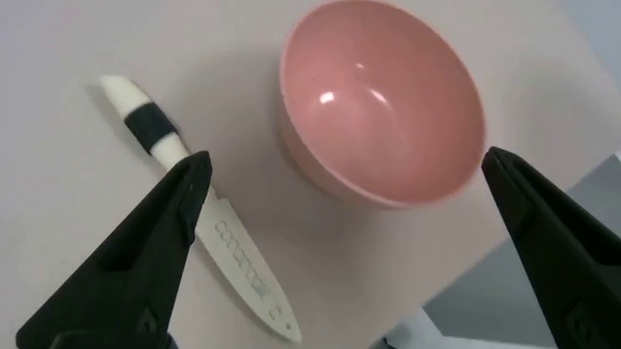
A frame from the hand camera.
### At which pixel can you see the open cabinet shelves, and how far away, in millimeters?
no open cabinet shelves in this image

### What's the straight distance from the bowl at pixel x=381, y=102 over to point x=363, y=196?
about 120 mm

